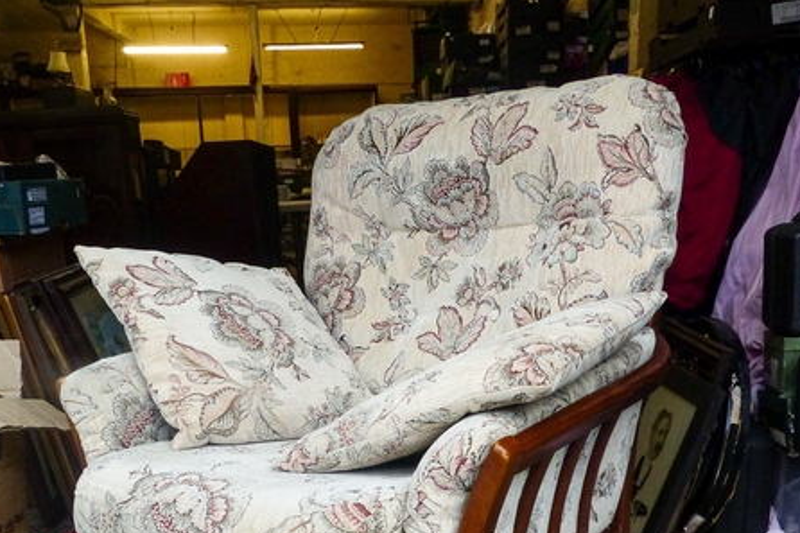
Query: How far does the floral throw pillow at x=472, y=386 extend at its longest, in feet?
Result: 1.7 ft
